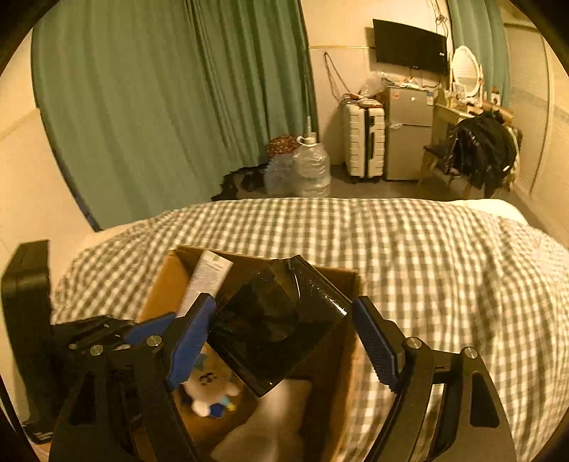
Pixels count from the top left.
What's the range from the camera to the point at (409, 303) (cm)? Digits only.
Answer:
21.3
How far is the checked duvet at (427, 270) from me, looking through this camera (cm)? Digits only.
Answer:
22.8
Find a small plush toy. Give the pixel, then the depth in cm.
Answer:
(210, 387), 15.9 centimeters
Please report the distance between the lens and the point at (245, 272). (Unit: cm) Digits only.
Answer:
19.3
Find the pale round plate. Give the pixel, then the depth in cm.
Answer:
not in this picture
